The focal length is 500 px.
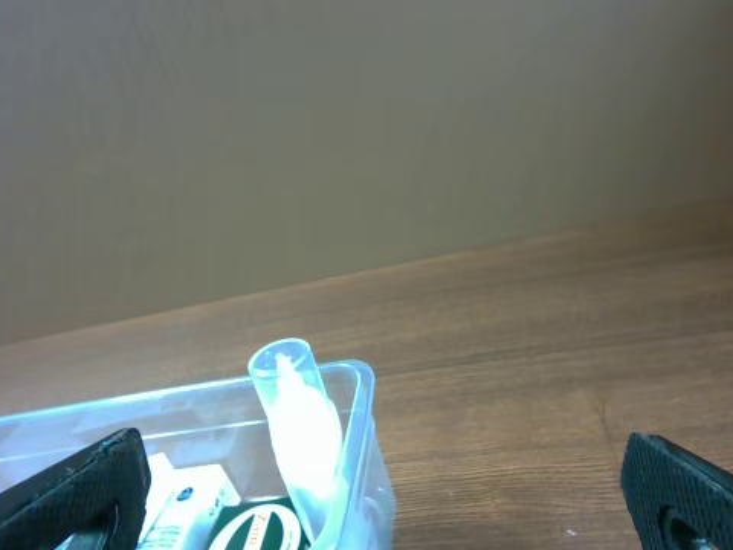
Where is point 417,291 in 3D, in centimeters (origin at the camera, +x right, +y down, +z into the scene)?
(5.8, 1.8, 55.4)

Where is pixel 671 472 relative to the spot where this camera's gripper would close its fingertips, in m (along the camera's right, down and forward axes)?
(0.044, -0.002, -0.017)

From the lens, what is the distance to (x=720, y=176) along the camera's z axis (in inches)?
20.75

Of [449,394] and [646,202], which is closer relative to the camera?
[449,394]

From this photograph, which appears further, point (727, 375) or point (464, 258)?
point (464, 258)

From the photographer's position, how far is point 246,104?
22.16 inches

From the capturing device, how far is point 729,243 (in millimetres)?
455

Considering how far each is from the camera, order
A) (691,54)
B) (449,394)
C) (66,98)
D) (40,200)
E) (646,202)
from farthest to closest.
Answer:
(40,200) → (66,98) → (646,202) → (691,54) → (449,394)

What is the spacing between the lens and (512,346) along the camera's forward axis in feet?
1.365

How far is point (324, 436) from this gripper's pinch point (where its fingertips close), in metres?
0.150

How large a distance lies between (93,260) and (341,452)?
0.589 metres

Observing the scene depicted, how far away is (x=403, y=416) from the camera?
15.01 inches

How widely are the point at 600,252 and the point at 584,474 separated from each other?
0.960 feet

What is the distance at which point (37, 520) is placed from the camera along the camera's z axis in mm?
68

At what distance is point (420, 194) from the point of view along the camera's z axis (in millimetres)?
586

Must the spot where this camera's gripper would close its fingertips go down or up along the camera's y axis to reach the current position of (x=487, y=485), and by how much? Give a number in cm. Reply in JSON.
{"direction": "down", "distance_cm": 9.6}

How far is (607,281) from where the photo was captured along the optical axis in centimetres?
46.2

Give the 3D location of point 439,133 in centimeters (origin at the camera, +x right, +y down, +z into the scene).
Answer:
(8.2, -15.8, 54.9)

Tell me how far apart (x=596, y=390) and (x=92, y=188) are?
2.028 ft

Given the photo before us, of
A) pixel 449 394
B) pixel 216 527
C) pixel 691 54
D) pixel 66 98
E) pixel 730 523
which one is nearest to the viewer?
pixel 730 523

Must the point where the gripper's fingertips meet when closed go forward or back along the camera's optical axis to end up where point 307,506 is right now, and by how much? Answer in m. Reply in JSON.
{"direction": "forward", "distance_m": 0.132}

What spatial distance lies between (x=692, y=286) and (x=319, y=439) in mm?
363

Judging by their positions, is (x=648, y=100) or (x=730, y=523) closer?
(x=730, y=523)

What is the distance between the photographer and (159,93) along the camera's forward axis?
0.571 meters

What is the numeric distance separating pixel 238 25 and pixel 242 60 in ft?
0.112

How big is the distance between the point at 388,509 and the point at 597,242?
1.247ft

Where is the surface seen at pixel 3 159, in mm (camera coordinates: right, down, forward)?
(-448, -143, 639)
